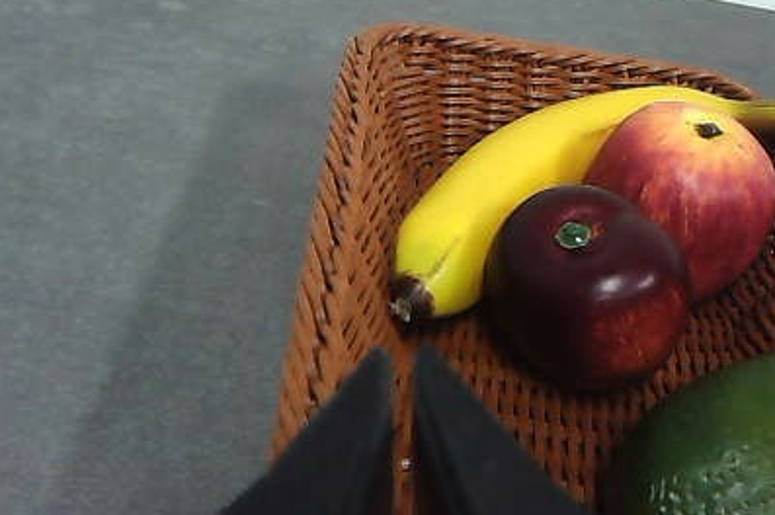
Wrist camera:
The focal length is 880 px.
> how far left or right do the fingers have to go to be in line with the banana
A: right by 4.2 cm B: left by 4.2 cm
A
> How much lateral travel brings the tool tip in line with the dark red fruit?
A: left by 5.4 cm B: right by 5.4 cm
B
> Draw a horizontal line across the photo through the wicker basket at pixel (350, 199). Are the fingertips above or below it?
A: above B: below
B
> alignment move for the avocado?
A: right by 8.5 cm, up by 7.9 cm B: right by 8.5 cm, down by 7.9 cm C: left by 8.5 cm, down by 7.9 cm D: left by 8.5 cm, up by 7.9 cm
B
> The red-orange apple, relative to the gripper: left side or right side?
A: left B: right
B
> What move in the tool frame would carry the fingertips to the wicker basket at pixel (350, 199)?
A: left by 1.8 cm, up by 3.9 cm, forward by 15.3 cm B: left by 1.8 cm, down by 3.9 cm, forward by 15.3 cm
B
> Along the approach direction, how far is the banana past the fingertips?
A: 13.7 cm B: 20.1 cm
B
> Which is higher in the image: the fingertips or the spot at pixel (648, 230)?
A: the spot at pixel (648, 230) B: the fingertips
A
